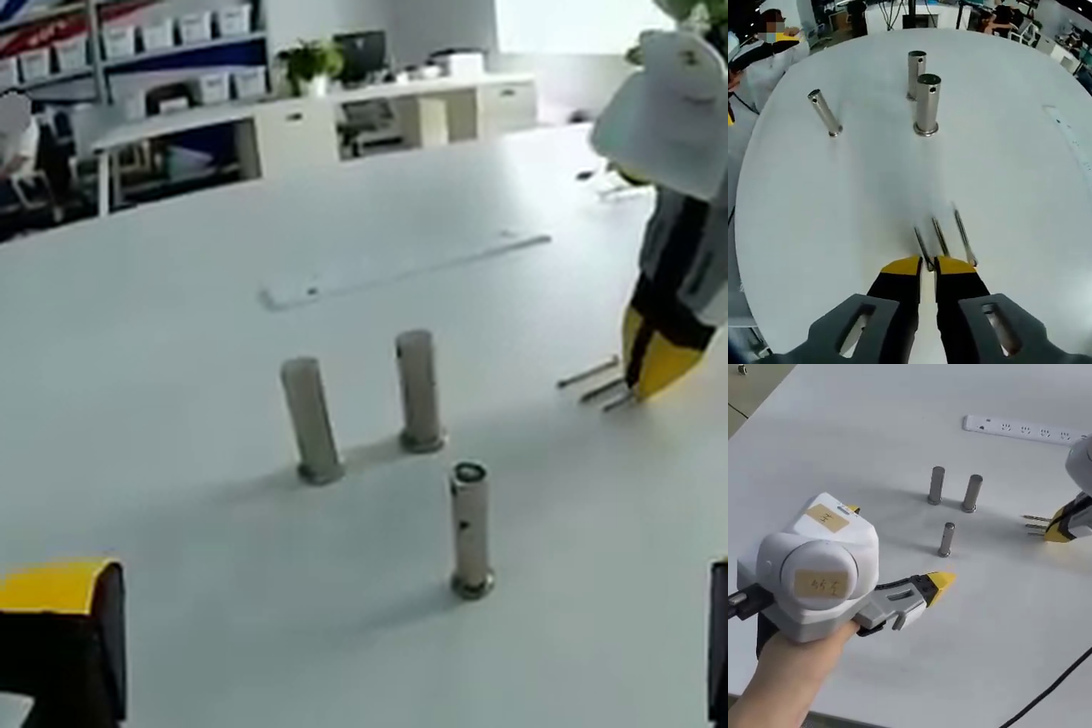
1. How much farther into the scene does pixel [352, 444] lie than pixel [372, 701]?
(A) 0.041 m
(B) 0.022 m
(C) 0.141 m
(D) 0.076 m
C
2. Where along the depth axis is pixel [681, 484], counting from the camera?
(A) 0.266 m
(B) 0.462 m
A
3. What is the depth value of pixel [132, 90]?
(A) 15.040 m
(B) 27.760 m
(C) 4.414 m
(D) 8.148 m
C
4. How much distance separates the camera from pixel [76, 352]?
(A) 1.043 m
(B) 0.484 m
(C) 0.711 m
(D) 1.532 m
B
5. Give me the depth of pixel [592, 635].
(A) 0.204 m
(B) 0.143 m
A
